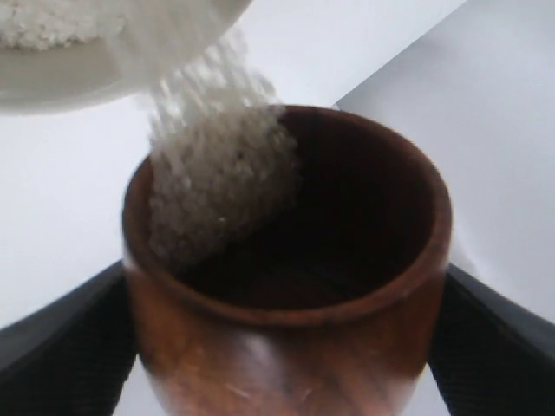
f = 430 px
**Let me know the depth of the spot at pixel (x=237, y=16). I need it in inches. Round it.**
I'd estimate 6 in.

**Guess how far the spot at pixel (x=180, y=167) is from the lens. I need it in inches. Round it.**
I'd estimate 4 in.

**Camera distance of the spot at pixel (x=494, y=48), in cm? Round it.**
About 44 cm.

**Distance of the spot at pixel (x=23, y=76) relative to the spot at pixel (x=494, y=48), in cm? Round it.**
Approximately 45 cm.

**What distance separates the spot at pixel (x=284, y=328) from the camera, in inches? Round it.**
I'd estimate 3 in.

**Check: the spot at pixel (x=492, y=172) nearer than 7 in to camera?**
no

